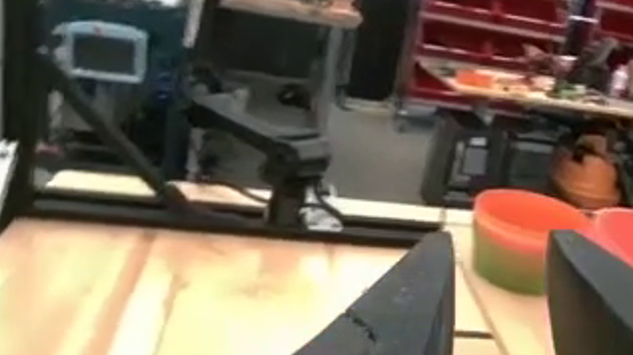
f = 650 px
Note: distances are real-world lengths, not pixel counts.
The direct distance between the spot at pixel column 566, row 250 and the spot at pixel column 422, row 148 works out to 4.4 m.
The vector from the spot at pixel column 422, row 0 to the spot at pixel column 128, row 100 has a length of 2.4 m.
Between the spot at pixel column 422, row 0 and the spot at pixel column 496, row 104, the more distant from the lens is the spot at pixel column 422, row 0.
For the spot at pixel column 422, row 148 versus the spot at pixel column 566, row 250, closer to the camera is the spot at pixel column 566, row 250.
